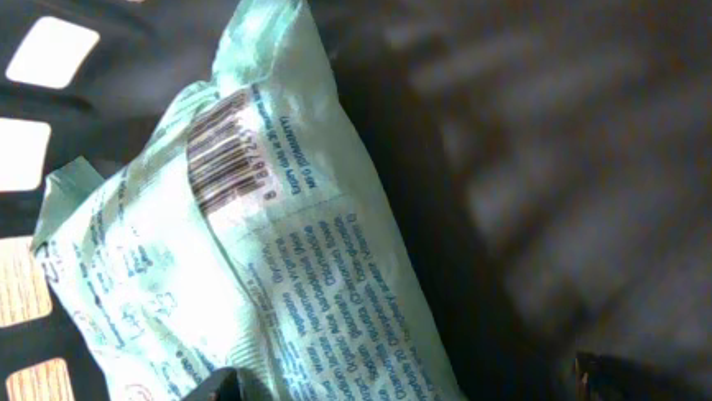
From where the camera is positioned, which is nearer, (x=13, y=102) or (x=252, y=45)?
(x=252, y=45)

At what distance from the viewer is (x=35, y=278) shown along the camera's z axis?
12.7 cm

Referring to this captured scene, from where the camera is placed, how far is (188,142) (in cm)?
9.5

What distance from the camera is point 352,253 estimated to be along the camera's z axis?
0.087m

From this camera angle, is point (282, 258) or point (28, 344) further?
point (28, 344)

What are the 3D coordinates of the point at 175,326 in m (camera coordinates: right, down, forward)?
(-0.032, 0.023, 0.097)

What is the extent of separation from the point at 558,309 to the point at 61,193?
0.110m

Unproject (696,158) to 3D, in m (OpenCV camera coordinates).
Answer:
(0.056, -0.007, 0.084)

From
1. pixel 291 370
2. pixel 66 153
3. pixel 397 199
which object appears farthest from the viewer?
pixel 66 153

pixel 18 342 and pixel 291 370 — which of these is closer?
pixel 291 370

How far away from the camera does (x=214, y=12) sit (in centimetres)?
11.5

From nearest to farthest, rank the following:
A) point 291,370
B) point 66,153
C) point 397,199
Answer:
point 291,370, point 397,199, point 66,153

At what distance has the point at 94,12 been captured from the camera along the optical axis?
0.368 ft

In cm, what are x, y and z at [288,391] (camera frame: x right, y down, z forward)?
(-1.1, 3.1, 8.7)

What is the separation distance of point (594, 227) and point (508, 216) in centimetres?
1.5

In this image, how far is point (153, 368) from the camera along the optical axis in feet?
0.335

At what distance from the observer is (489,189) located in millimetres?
100

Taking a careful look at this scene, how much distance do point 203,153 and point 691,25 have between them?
0.083 meters

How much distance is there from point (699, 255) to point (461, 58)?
5.4 centimetres

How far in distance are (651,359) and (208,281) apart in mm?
78

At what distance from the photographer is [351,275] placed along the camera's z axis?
3.40 inches

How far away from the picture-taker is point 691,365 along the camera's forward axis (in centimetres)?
8.6

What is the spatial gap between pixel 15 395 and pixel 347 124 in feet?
0.307
